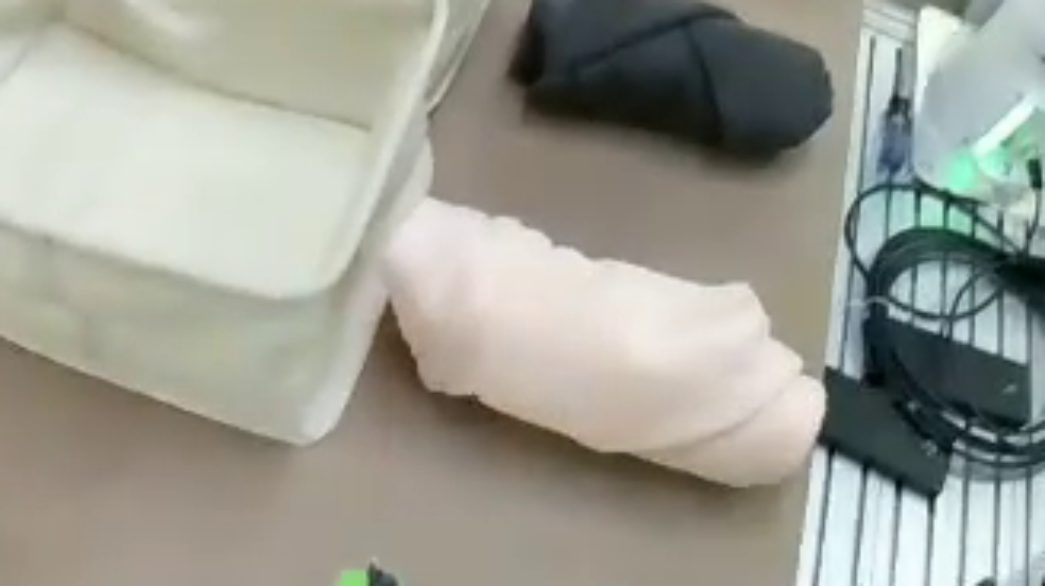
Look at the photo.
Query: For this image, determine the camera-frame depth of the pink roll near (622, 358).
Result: 566 mm
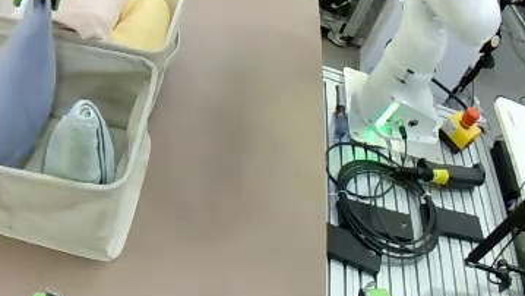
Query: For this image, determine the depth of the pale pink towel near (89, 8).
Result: 664 mm
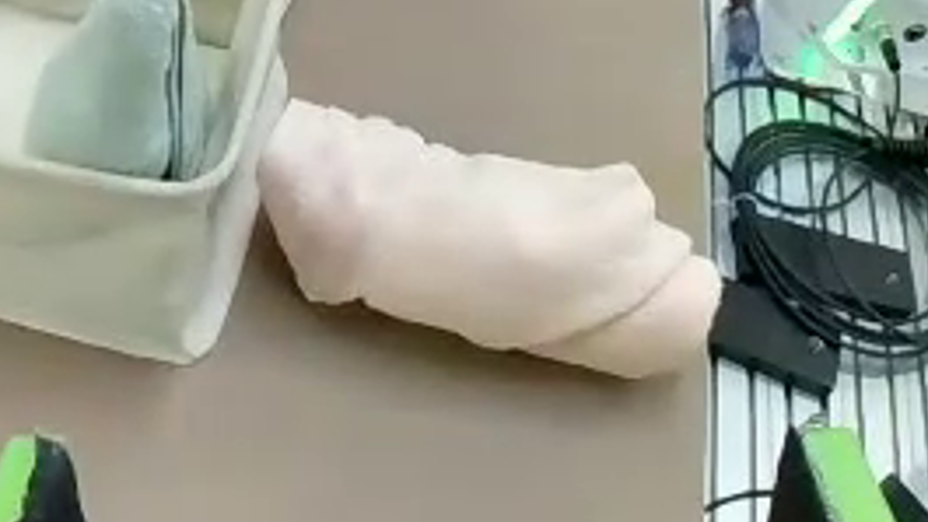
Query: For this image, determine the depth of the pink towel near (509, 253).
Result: 600 mm
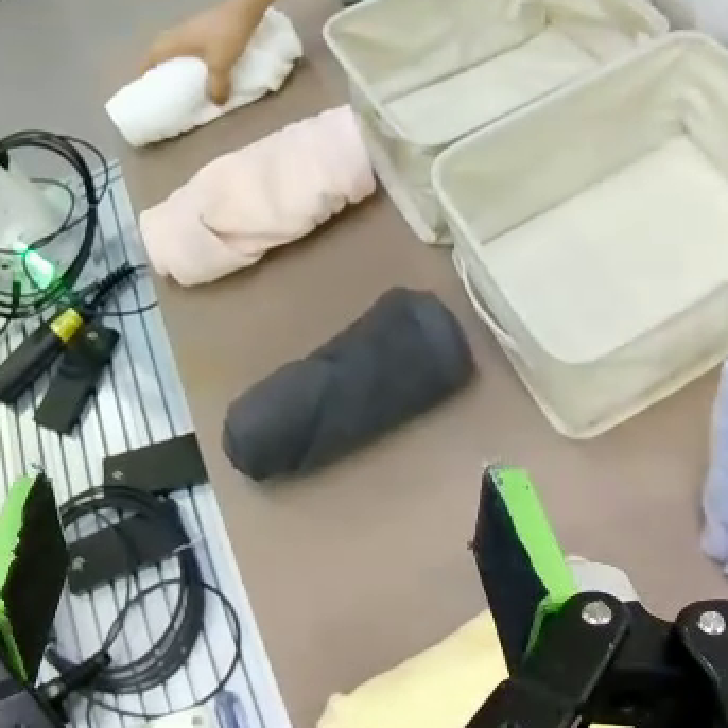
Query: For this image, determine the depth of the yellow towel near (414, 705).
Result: 433 mm
